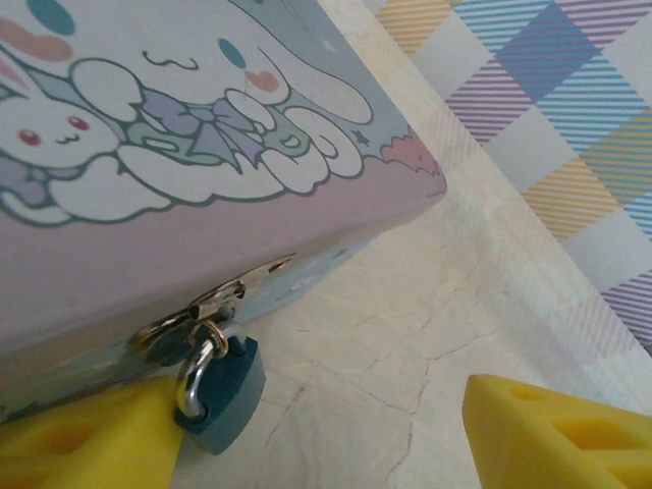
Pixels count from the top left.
To steer the gripper away from the pale blue cartoon-printed tin near (194, 152), which vertical direction in the image is correct?

down

Toward the pale blue cartoon-printed tin near (194, 152) in the image: is the small dark teal padlock near (222, 392) moved up or down?

up

In which horizontal direction in the image should the gripper be moved to line up with the pale blue cartoon-printed tin near (194, 152)?

left

Toward the pale blue cartoon-printed tin near (194, 152): does the small dark teal padlock near (222, 392) go closer to the camera or farther from the camera?

closer

which way should the gripper go, right or left, to line up with the small dark teal padlock near (222, 392)?

left

